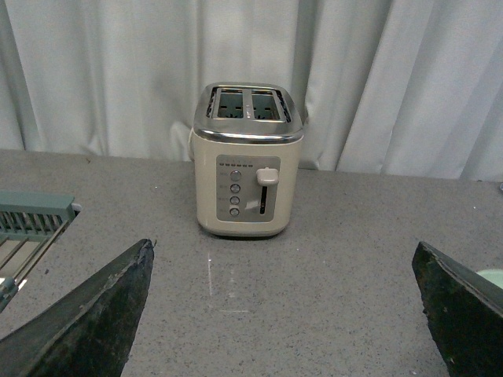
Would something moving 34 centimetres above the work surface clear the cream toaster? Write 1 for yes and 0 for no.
1
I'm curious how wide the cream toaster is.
14.5 centimetres
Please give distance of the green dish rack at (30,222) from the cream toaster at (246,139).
44.8 centimetres
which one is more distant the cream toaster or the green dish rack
The green dish rack
